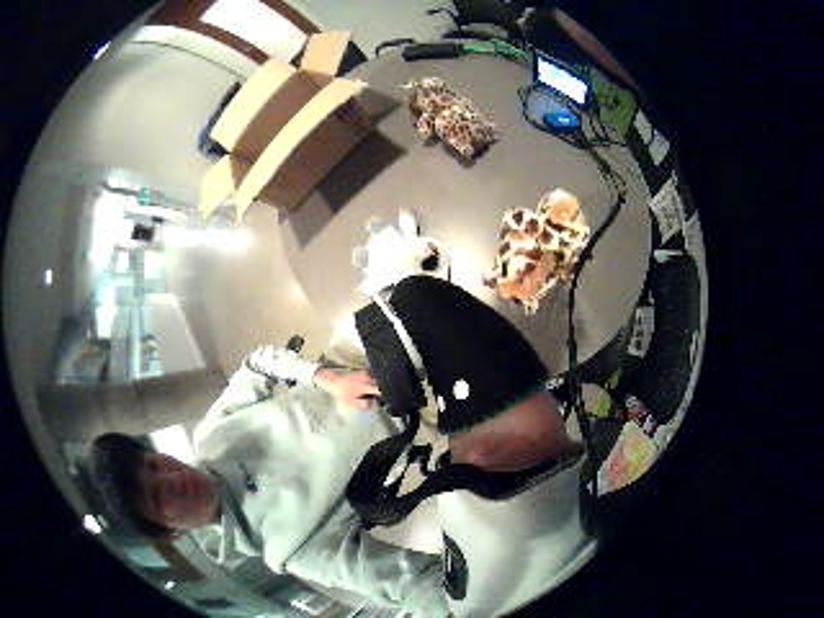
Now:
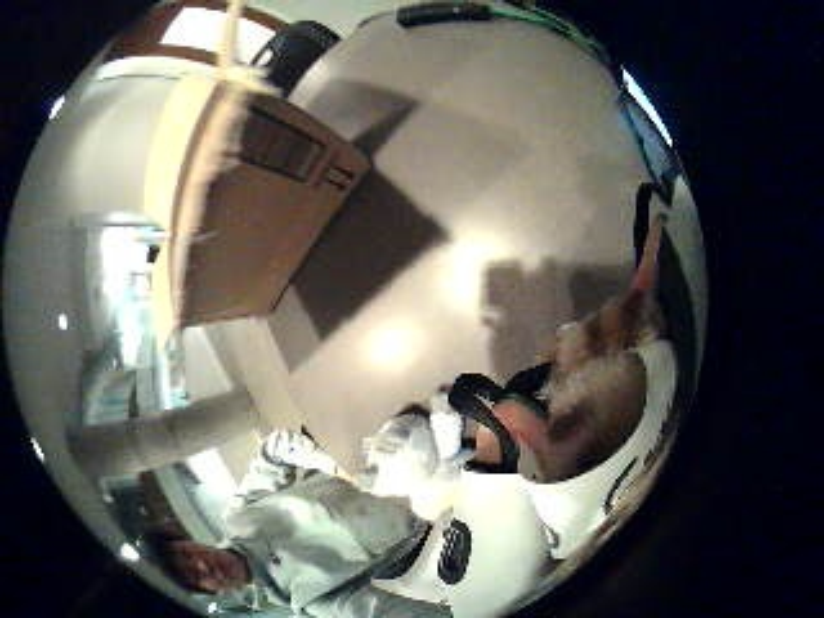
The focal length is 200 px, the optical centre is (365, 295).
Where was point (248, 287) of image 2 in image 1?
[294, 178]
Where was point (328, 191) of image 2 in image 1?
[349, 134]
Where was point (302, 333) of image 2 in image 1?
[319, 216]
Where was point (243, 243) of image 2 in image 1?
[307, 145]
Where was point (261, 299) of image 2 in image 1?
[294, 195]
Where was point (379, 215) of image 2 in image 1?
[376, 149]
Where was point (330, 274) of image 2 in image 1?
[345, 178]
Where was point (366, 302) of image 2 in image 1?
[365, 186]
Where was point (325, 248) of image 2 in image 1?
[343, 166]
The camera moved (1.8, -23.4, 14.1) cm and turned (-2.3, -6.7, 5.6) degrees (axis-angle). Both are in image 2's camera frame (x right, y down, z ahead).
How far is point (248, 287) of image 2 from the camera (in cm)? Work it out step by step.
In image 1: (294, 178)
Lens distortion: too large to triangulate
Depth ≈ 22.7 cm
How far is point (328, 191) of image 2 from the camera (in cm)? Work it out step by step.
In image 1: (349, 134)
Lens distortion: too large to triangulate
Depth ≈ 18.6 cm
